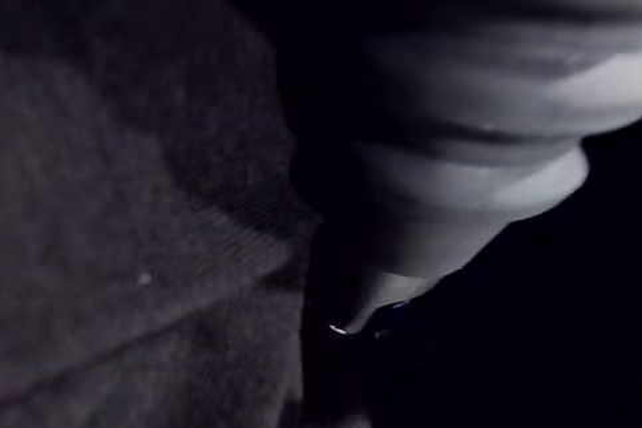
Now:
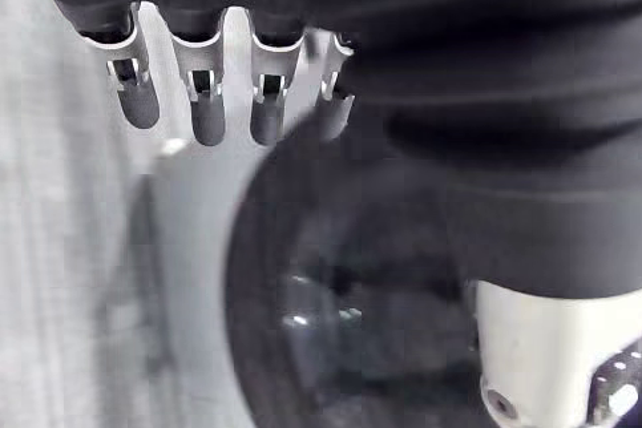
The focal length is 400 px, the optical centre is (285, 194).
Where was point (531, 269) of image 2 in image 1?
on the gripper
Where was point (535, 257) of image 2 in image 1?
on the gripper
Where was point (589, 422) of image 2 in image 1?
moved
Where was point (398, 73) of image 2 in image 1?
on the gripper
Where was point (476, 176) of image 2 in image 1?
on the gripper
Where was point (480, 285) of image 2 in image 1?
on the gripper
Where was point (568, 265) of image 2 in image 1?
on the gripper
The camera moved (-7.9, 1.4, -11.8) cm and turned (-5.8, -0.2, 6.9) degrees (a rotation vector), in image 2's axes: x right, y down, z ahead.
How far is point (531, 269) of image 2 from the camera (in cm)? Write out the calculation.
Same point in image 1: it moves with the camera, so can't triangulate
Estimated depth ≈ 7.8 cm
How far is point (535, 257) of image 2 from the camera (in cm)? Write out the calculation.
Same point in image 1: it moves with the camera, so can't triangulate
Estimated depth ≈ 7.4 cm
